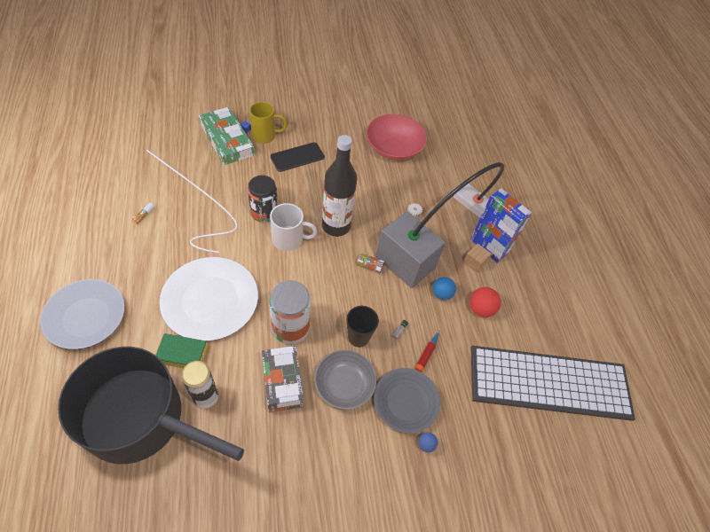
Operator: closer to camera: the surface at x=571, y=56 or the box at pixel x=500, y=224? Tell me briefly.
Robot: The box at pixel x=500, y=224 is closer to the camera.
Operator: Depth estimate for the plate at pixel x=406, y=400, please. In centimetres, please. Roughly is fine. Tell me briefly.
Robot: About 114 centimeters from the camera.
Operator: The surface at x=343, y=336 is how far from the camera? In centimetres, please. Roughly is fine. Tell me briefly.
Robot: Estimated at 122 centimeters.
Operator: what depth is the surface at x=549, y=364 at
In centimetres, please. Roughly is fine. Tell me briefly.
Robot: 121 centimeters from the camera.
